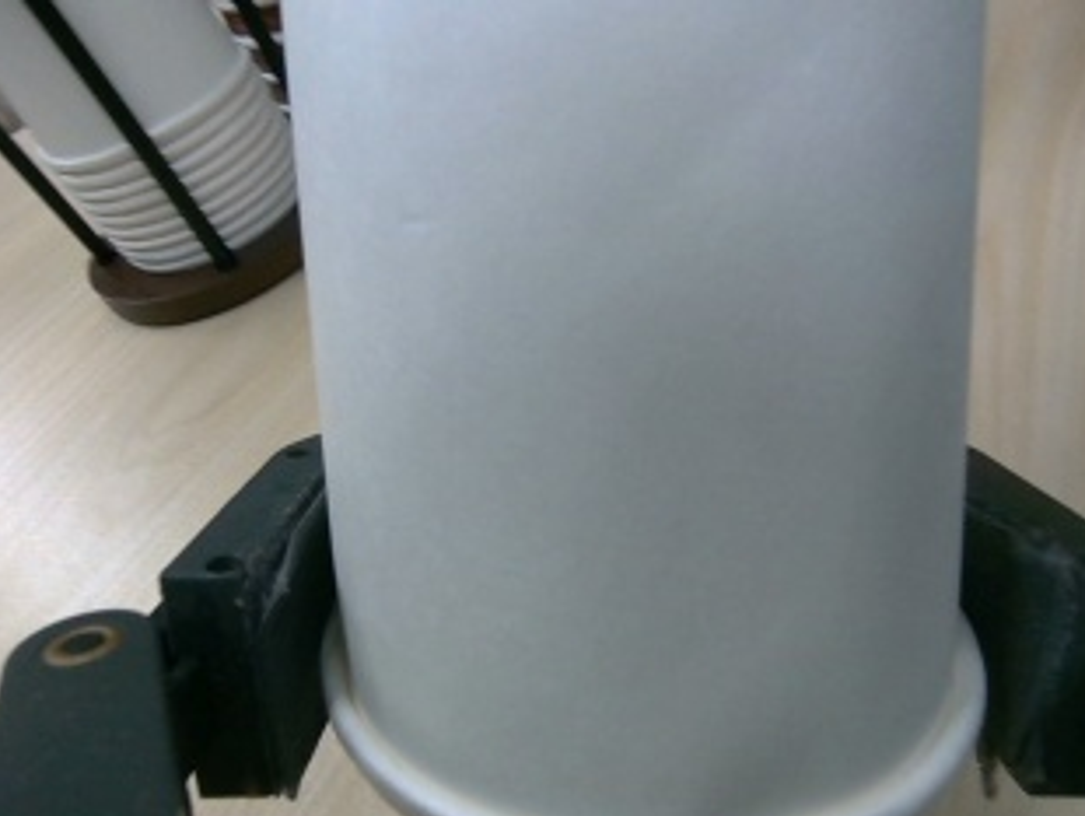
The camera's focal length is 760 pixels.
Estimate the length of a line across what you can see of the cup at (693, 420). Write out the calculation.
Physical size: about 5.6 cm
Edges: (323, 420), (964, 420)
Size in the image = 964 - 323 = 641 px
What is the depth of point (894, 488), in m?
0.061
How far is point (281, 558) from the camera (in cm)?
7.3
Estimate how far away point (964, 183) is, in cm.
5.9
